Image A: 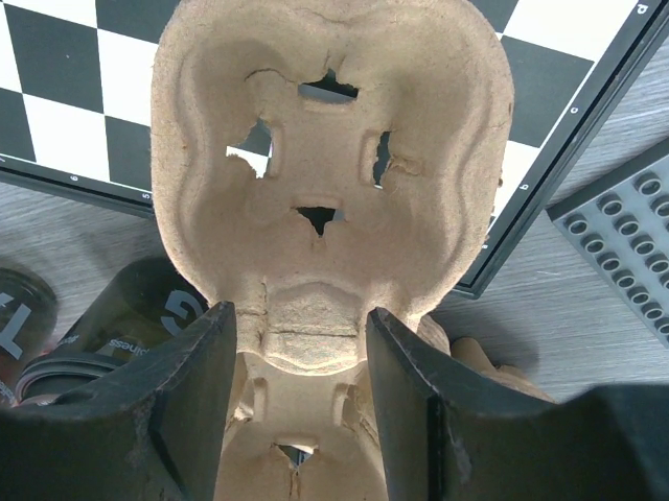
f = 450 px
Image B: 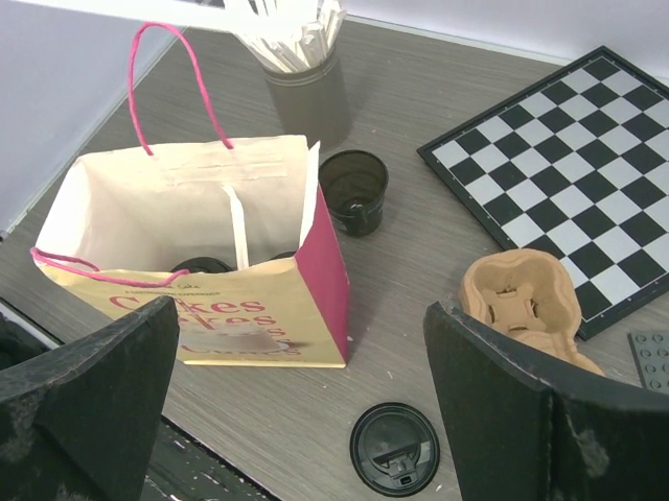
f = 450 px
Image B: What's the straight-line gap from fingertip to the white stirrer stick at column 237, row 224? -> Roughly 300 mm.
